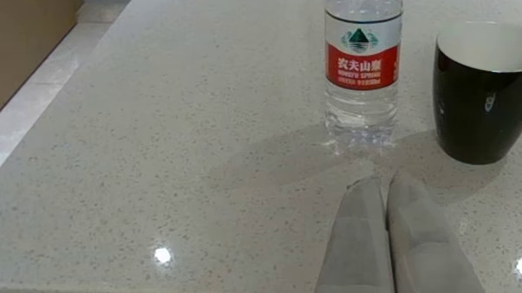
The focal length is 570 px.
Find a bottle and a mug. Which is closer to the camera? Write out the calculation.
Bottle: pixel (363, 2), depth ≈ 42.3 cm
Mug: pixel (491, 54), depth ≈ 48.2 cm
Depths: 42.3 < 48.2
Answer: bottle
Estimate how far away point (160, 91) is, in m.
0.576
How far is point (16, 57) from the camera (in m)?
2.169
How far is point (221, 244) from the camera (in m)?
0.418
